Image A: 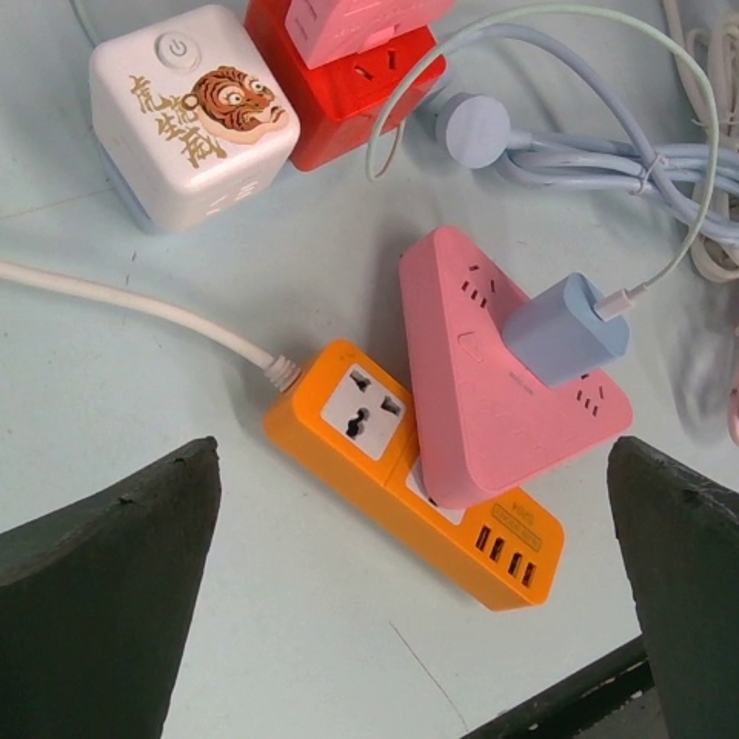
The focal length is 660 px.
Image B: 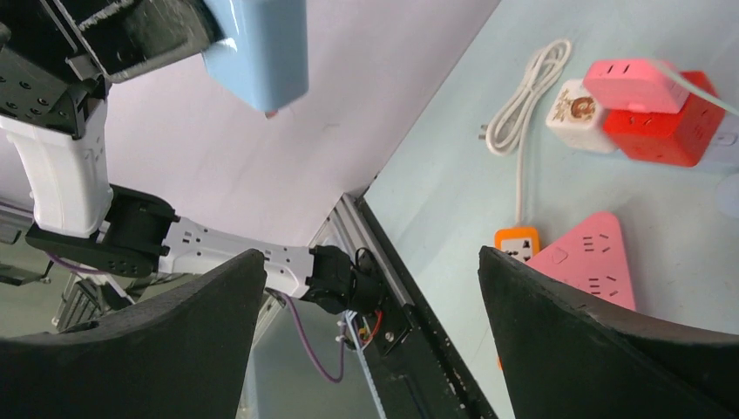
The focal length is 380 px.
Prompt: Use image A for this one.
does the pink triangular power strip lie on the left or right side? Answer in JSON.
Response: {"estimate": "right"}

